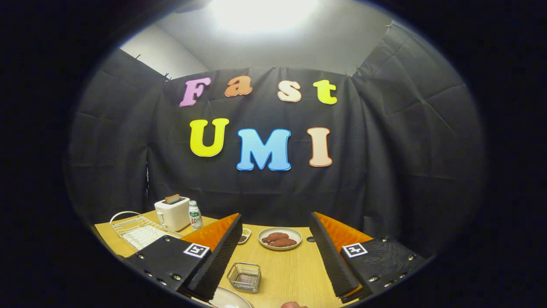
measured depth of pixel (x=178, y=175) - 86.1 centimeters
the toaster at (x=172, y=212) distance from lens - 47.5 centimeters
pixel (x=178, y=175)–the toaster at (x=172, y=212) distance - 46.4 centimeters
pixel (x=209, y=196)–pixel (x=253, y=132) distance - 57.6 centimeters
more remote of pixel (x=209, y=202) and pixel (x=295, y=61) - pixel (x=295, y=61)
